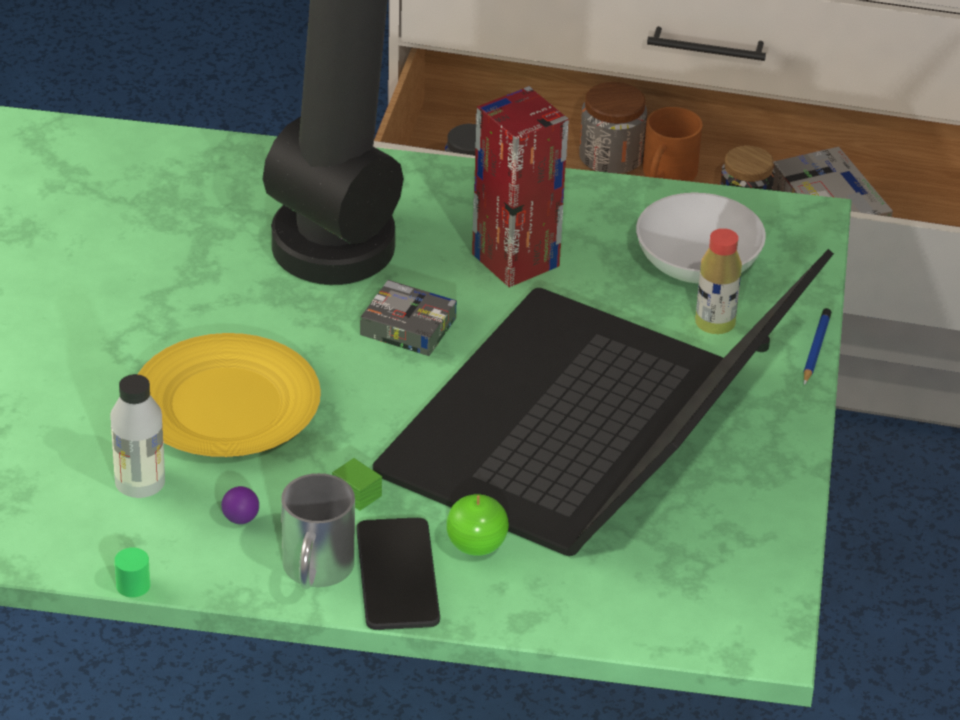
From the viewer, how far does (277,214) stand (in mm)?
3226

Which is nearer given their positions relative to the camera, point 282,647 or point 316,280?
point 316,280

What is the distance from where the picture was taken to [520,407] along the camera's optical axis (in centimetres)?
302.7

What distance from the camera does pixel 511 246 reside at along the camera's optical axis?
3.158m

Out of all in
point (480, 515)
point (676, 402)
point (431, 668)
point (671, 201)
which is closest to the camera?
point (480, 515)

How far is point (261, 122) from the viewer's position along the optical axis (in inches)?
182.23

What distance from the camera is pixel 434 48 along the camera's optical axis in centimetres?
389.6

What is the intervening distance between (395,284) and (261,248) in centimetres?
17.7

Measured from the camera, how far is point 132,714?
12.011 feet

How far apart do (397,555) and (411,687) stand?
87.9 cm

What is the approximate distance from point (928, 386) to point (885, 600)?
0.364 metres

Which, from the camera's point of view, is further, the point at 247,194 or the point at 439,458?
the point at 247,194

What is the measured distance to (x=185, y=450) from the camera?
2955 mm

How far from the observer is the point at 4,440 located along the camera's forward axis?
2.983 metres

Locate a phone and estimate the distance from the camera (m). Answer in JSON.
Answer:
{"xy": [397, 573], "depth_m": 2.841}

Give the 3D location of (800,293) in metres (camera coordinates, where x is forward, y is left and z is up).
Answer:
(2.891, -0.315, 0.065)

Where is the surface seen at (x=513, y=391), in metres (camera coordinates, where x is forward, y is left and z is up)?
(3.046, -0.035, -0.033)

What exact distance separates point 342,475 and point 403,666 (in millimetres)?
867

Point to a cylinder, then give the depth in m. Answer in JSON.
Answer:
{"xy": [132, 572], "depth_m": 2.795}
